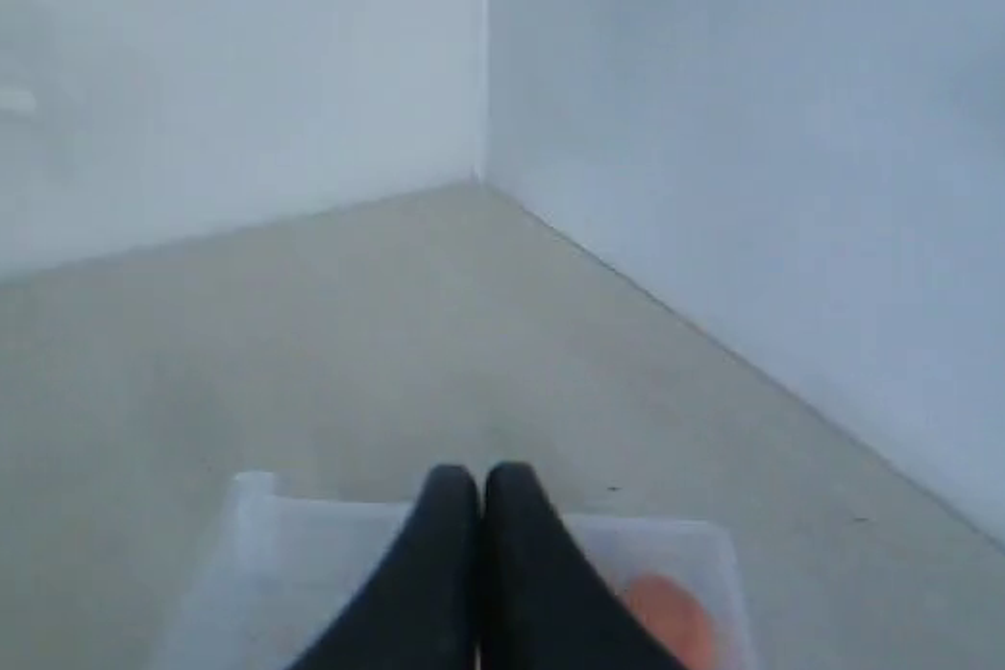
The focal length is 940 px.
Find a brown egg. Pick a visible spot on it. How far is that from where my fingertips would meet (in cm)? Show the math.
Where the fingertips would meet: at (485, 532), depth: about 12.0 cm
Brown egg: at (665, 607), depth: about 42.9 cm
Ahead = object depth - fingertip depth = 42.9 - 12.0 = 30.9 cm
Right of the fingertips: about 8.0 cm
Down from the fingertips: about 11.6 cm
Straight-line distance = sqrt(ahead^2 + right^2 + down^2) = sqrt(30.9^2 + 8.0^2 + 11.6^2) = 34.0 cm
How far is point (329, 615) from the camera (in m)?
0.47
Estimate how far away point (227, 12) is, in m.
0.78
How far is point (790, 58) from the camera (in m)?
0.57
